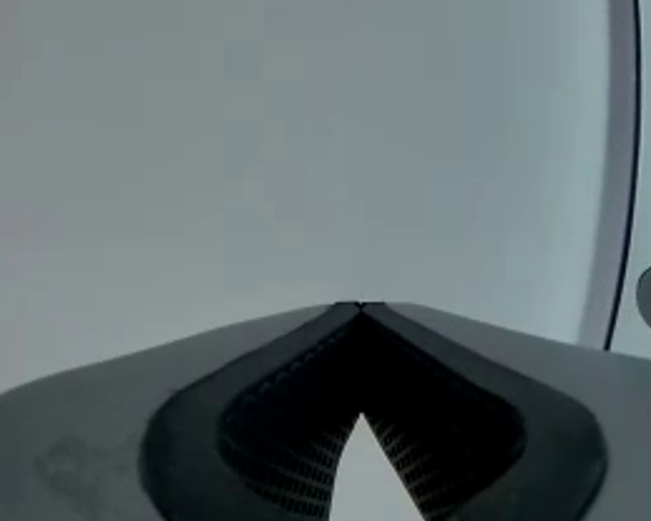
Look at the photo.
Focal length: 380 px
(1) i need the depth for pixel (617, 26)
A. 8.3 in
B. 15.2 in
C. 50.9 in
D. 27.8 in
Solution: D
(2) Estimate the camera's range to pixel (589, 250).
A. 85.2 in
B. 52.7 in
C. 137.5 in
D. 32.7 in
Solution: D
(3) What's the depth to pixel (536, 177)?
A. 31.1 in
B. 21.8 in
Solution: B
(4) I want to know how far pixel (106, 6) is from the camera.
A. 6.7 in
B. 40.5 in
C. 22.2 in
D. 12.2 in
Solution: A
